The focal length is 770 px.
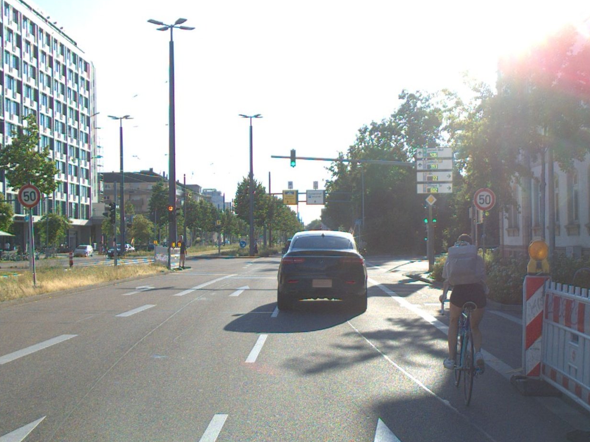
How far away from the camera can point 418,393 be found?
25.3 ft

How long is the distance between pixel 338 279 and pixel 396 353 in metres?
5.57

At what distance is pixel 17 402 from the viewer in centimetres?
739

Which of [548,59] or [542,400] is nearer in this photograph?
[542,400]

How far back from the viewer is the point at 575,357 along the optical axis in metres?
7.08

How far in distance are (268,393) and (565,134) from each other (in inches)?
532

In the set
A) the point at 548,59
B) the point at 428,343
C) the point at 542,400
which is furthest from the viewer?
the point at 548,59

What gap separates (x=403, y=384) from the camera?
27.2 ft

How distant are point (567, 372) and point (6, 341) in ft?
27.0

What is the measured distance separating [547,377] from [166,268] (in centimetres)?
2980

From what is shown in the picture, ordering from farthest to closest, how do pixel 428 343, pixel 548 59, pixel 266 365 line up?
pixel 548 59 > pixel 428 343 > pixel 266 365

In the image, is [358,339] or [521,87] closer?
[358,339]

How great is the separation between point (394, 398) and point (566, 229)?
24.4 m

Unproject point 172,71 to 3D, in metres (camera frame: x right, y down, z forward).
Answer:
(-6.39, -7.47, 40.90)

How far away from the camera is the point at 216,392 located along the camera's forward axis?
7.77 meters

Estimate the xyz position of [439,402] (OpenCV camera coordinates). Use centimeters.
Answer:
(139, 167, 731)

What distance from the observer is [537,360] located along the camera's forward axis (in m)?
7.99

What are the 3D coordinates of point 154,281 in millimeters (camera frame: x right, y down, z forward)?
(-5215, 2140, 28900)

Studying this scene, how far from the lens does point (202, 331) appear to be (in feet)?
43.1

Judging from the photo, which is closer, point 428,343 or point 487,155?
point 428,343

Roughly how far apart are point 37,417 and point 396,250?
224ft

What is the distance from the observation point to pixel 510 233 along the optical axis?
126ft

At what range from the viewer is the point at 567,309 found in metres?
7.31
